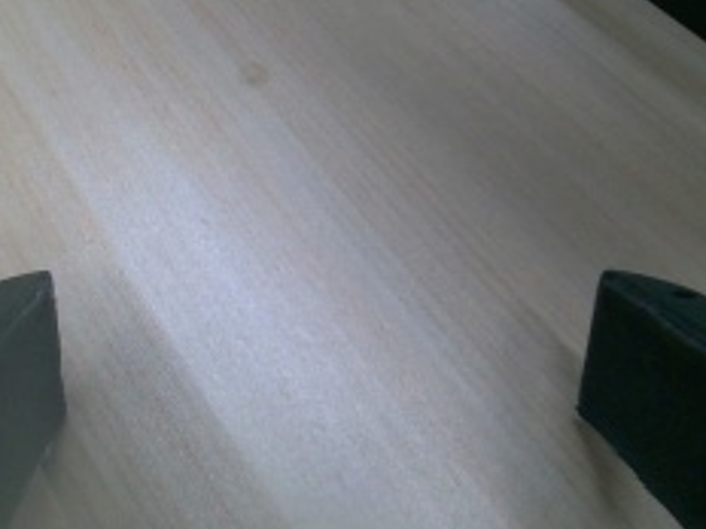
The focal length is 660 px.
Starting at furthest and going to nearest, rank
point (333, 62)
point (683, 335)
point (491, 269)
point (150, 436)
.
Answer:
point (333, 62) > point (491, 269) > point (150, 436) > point (683, 335)

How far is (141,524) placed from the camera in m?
0.092

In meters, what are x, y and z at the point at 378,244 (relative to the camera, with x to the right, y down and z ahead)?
(0.004, -0.003, 0.118)

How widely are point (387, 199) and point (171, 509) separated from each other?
0.065m

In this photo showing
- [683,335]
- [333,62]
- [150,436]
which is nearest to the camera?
[683,335]

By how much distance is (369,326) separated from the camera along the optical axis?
111 millimetres

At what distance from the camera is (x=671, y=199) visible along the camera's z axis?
129mm

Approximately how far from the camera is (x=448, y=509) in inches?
3.86

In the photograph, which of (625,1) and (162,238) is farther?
(625,1)

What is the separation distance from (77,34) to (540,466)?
12.3cm

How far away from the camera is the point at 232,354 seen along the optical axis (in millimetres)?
106

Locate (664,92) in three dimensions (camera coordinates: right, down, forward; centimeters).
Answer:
(6.2, -3.5, 14.2)

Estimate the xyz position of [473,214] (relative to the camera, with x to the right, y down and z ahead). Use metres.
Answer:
(0.021, -0.009, 0.123)

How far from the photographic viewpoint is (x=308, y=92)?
0.134 meters

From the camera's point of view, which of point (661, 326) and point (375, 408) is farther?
point (375, 408)

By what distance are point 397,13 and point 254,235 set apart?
0.211ft

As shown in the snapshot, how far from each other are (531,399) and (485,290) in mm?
20

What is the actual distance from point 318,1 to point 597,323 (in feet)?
0.315

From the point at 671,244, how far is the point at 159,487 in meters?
0.096

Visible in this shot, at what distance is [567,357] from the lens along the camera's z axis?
0.112 meters

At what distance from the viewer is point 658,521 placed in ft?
0.330

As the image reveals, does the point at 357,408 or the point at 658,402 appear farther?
the point at 357,408

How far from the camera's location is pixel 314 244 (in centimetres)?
11.7
